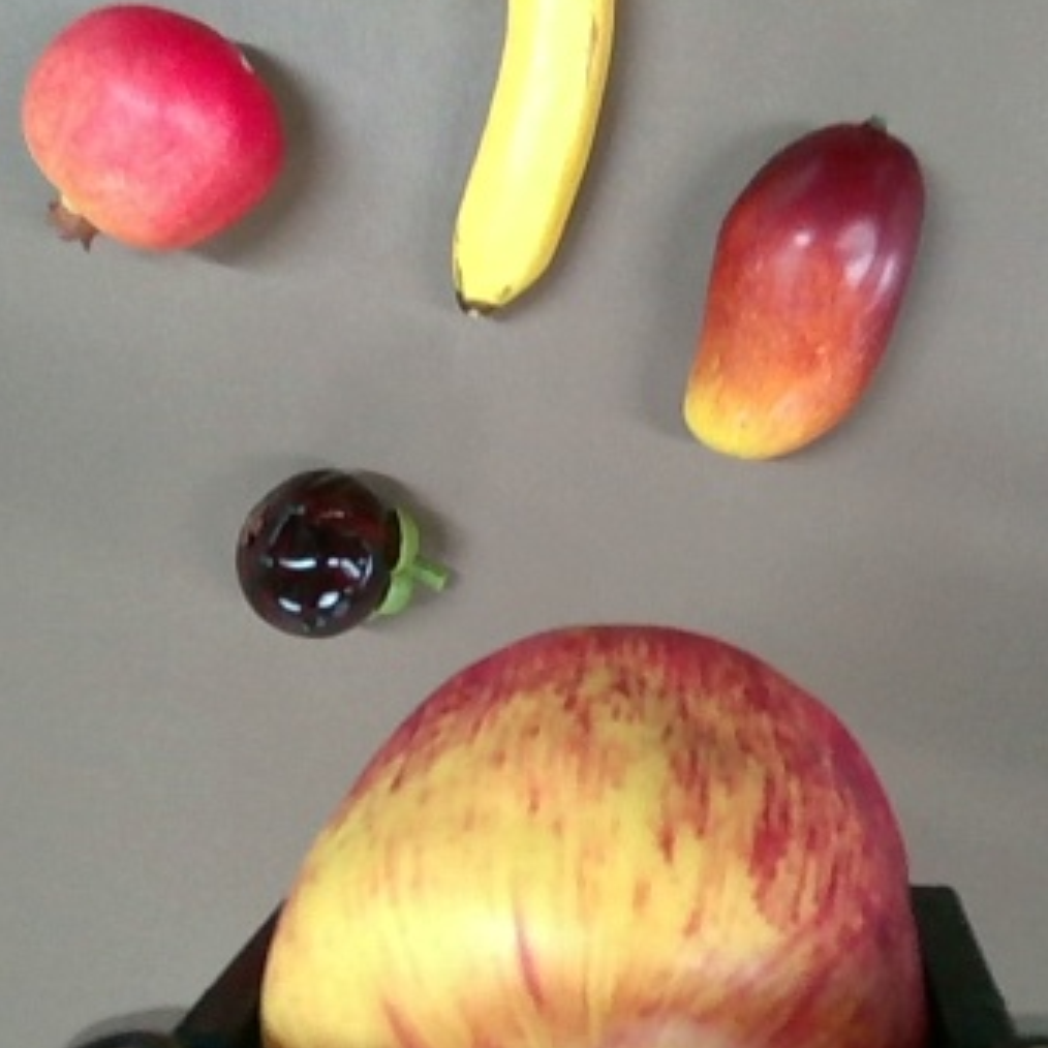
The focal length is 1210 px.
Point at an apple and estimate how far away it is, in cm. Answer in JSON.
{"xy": [596, 981], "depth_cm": 10.3}
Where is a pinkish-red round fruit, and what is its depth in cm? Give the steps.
Pixel: (147, 113)
Endpoints: (23, 127), (280, 127)
Size in the image = 280 − 23 = 257 px
Actual size ≈ 8.0 cm
Distance from the camera = focal length × actual size ÷ size in the image = 1210 × 8.0 ÷ 257 = 37.7 cm
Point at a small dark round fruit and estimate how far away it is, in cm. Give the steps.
Pixel: (327, 556)
Endpoints: (250, 598), (401, 512)
Size in the image = √((401 − 250)² + (598 − 512)²) = 174 px
Actual size ≈ 6.2 cm
Distance from the camera = focal length × actual size ÷ size in the image = 1210 × 6.2 ÷ 174 = 43.1 cm
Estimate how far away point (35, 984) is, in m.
0.530
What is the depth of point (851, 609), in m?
0.477
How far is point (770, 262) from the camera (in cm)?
39.6
